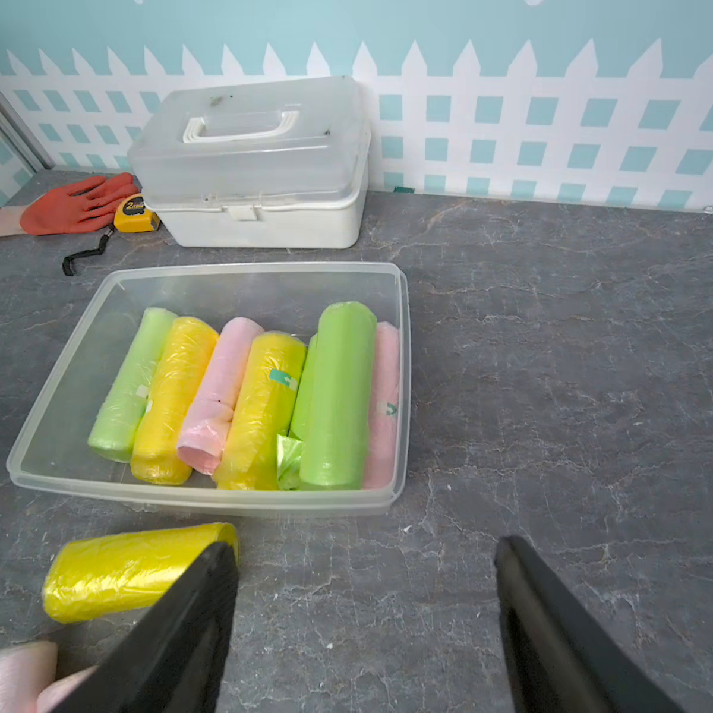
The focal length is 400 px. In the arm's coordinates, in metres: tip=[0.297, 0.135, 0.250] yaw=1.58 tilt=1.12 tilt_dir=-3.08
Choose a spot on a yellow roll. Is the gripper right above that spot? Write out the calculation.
Yellow roll: pixel (115, 573)
Where the gripper would land: (402, 641)
Gap right in the picture: about -0.207 m
Gap up in the picture: about 0.035 m
Picture right, in the arm's axes = (cos(yaw), sin(yaw)) = (cos(1.58), sin(1.58)) = (-0.009, 1.000)
Picture up, in the arm's axes = (-sin(yaw), cos(yaw)) = (-1.000, -0.009)
Move = gap right * picture right + gap up * picture up = -0.207 * (-0.009, 1.000) + 0.035 * (-1.000, -0.009) = (-0.033, -0.207) m
Goal = tip + move = (0.297, 0.135) + (-0.033, -0.207) = (0.264, -0.072) m
Distance to move = sqrt((-0.033)^2 + (-0.207)^2) = 0.210 m
Lined up (within 0.02 m)? 0.210 >= 0.02, so no
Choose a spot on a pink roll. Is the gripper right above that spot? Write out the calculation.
Pink roll: pixel (202, 437)
Where the gripper would land: (402, 641)
Gap right in the picture: about -0.157 m
Gap up in the picture: about 0.126 m
Picture right, in the arm's axes = (cos(yaw), sin(yaw)) = (cos(1.58), sin(1.58)) = (-0.009, 1.000)
Picture up, in the arm's axes = (-sin(yaw), cos(yaw)) = (-1.000, -0.009)
Move = gap right * picture right + gap up * picture up = -0.157 * (-0.009, 1.000) + 0.126 * (-1.000, -0.009) = (-0.125, -0.158) m
Goal = tip + move = (0.297, 0.135) + (-0.125, -0.158) = (0.172, -0.023) m
Distance to move = sqrt((-0.125)^2 + (-0.158)^2) = 0.201 m
Lined up (within 0.02 m)? 0.201 >= 0.02, so no
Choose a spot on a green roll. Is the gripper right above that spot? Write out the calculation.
Green roll: pixel (123, 407)
Where the gripper would land: (402, 641)
Gap right in the picture: about -0.244 m
Gap up in the picture: about 0.160 m
Picture right, in the arm's axes = (cos(yaw), sin(yaw)) = (cos(1.58), sin(1.58)) = (-0.009, 1.000)
Picture up, in the arm's axes = (-sin(yaw), cos(yaw)) = (-1.000, -0.009)
Move = gap right * picture right + gap up * picture up = -0.244 * (-0.009, 1.000) + 0.160 * (-1.000, -0.009) = (-0.158, -0.245) m
Goal = tip + move = (0.297, 0.135) + (-0.158, -0.245) = (0.139, -0.110) m
Distance to move = sqrt((-0.158)^2 + (-0.245)^2) = 0.292 m
Lined up (within 0.02 m)? 0.292 >= 0.02, so no
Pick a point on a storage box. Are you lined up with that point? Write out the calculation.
Storage box: pixel (281, 293)
Where the gripper would land: (402, 641)
Gap right in the picture: about -0.107 m
Gap up in the picture: about 0.268 m
Picture right, in the arm's axes = (cos(yaw), sin(yaw)) = (cos(1.58), sin(1.58)) = (-0.009, 1.000)
Picture up, in the arm's axes = (-sin(yaw), cos(yaw)) = (-1.000, -0.009)
Move = gap right * picture right + gap up * picture up = -0.107 * (-0.009, 1.000) + 0.268 * (-1.000, -0.009) = (-0.267, -0.109) m
Goal = tip + move = (0.297, 0.135) + (-0.267, -0.109) = (0.030, 0.026) m
Distance to move = sqrt((-0.267)^2 + (-0.109)^2) = 0.288 m
Lined up (within 0.02 m)? 0.288 >= 0.02, so no
